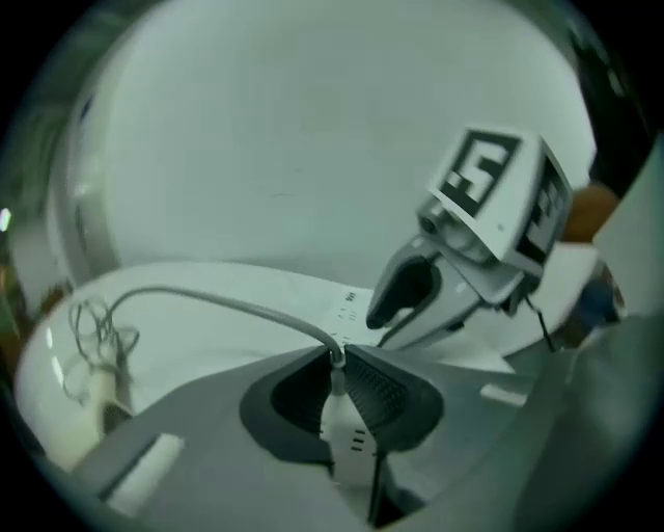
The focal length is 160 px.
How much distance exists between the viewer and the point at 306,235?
0.349m

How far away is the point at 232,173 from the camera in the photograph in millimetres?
284

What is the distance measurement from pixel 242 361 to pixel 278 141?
1.262 feet

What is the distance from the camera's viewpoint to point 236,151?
26.3 centimetres

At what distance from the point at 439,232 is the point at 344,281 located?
0.302m

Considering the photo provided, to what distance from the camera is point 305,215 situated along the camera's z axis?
330 mm

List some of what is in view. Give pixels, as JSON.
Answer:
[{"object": "cord", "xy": [239, 306]}, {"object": "white plug", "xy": [348, 446]}]

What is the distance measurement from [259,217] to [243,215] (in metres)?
0.043

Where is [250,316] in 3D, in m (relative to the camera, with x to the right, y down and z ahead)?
(-0.129, 0.076, 0.220)

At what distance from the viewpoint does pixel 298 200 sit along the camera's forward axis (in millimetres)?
315

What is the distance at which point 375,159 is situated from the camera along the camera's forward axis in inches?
10.96

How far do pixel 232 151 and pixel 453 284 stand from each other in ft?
1.453

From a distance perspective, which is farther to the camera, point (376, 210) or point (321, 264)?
point (321, 264)

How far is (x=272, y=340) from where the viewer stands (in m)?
0.186

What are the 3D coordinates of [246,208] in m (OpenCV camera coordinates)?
(-0.201, -0.135, 0.319)

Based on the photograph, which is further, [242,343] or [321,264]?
[321,264]

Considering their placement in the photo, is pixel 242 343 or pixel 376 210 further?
pixel 376 210

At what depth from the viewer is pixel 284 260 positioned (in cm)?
37.5
